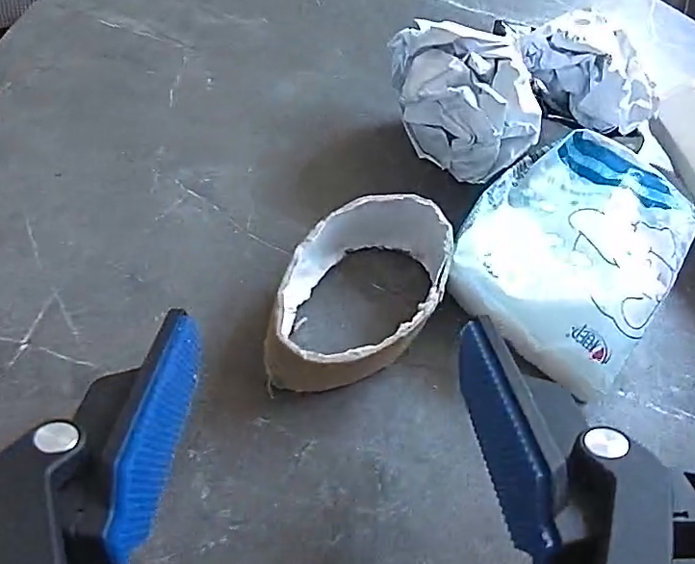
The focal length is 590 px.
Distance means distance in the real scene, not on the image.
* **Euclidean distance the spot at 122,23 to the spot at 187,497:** 8 in
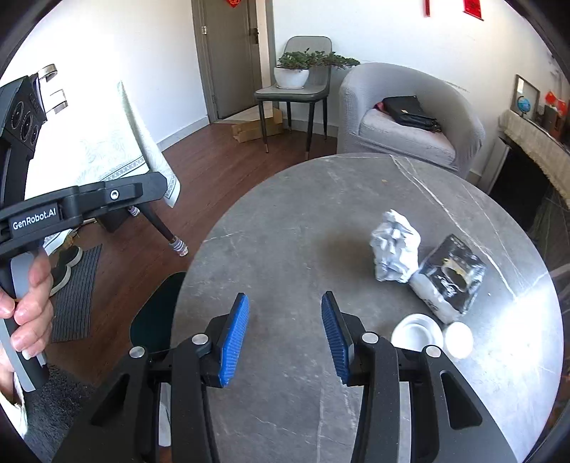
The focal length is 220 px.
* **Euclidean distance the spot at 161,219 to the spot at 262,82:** 90 in
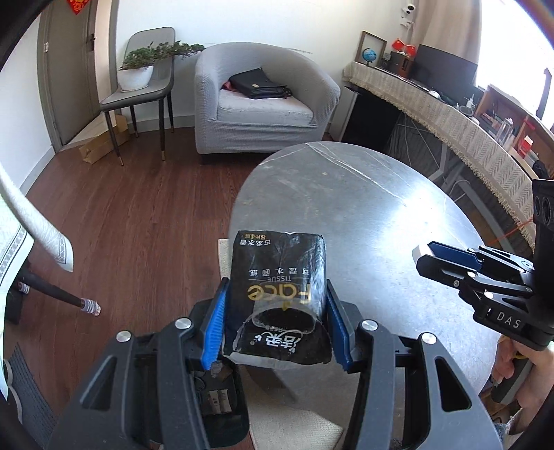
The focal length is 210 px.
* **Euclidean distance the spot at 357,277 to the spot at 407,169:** 13 in
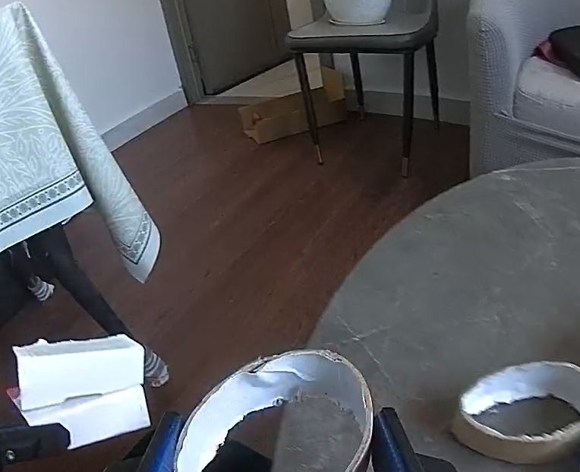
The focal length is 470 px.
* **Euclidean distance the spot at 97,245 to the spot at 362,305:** 50 in
